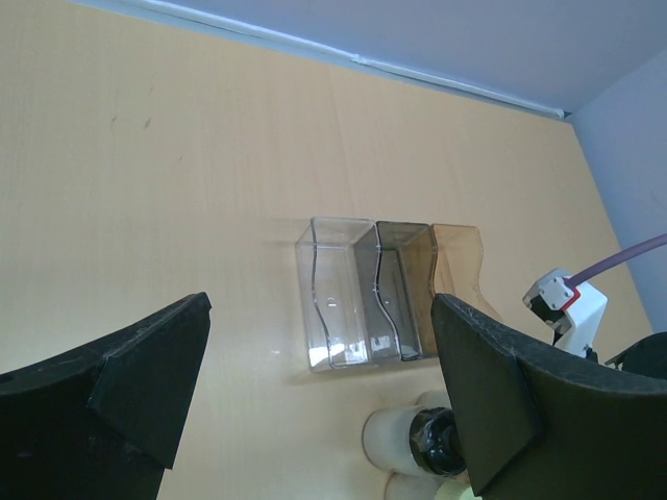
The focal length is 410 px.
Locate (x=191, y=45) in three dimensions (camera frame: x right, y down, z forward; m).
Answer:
(-0.188, -0.273, 0.524)

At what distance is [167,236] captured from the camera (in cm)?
42.6

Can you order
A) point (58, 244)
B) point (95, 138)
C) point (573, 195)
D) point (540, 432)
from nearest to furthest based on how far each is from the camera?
1. point (540, 432)
2. point (58, 244)
3. point (95, 138)
4. point (573, 195)

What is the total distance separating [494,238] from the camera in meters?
0.64

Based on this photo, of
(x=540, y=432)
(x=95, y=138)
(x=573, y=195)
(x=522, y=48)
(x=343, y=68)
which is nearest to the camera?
(x=540, y=432)

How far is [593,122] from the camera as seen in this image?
0.86 meters

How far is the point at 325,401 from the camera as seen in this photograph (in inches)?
17.25

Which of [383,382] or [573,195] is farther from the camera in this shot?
[573,195]

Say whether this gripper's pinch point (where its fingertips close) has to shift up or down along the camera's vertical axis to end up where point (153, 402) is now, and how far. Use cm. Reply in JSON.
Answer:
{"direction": "down", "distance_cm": 2.2}

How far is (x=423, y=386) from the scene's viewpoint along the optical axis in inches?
19.51

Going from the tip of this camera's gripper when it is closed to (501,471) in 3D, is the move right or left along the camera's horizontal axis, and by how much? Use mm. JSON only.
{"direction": "right", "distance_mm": 43}

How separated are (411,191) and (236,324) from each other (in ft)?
1.06

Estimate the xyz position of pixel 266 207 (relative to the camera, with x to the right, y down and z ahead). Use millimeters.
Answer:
(-84, -58, 489)

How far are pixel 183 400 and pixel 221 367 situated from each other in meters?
0.29

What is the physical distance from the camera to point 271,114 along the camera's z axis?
0.54 metres

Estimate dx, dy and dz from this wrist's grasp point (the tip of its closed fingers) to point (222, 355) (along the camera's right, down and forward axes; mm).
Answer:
(-109, 84, 259)

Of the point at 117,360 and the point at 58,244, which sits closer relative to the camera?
the point at 117,360

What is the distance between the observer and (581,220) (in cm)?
76.9

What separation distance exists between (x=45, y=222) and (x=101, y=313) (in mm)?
102

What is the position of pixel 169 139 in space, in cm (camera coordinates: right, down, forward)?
(-19.2, -13.4, 46.5)

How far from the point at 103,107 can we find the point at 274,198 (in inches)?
8.29

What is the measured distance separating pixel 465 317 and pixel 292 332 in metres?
0.35

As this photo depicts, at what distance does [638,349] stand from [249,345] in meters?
0.33

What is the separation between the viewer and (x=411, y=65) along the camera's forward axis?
2.304 ft

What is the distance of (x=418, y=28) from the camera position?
0.63 metres

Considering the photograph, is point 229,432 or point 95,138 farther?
point 95,138

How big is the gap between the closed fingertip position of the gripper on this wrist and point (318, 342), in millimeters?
320
